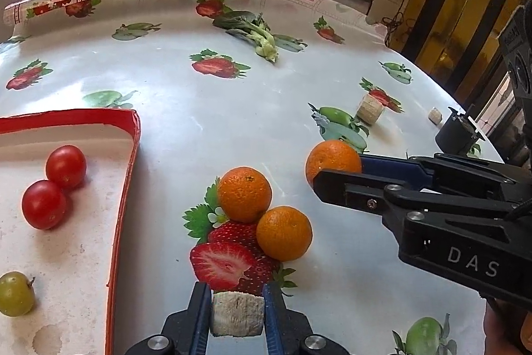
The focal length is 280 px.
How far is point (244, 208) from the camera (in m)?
0.17
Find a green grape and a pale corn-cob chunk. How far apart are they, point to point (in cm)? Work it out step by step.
Green grape: at (13, 293), depth ≈ 11.1 cm
Pale corn-cob chunk: at (237, 313), depth ≈ 10.7 cm
Difference across the image ≈ 12.2 cm
Depth difference = 11.1 - 10.7 = 0.4 cm
Straight-line distance = √(difference across the image² + depth difference²) = √(12.2² + 0.4²) = 12.2 cm
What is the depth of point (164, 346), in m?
0.08
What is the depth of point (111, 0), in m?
0.37
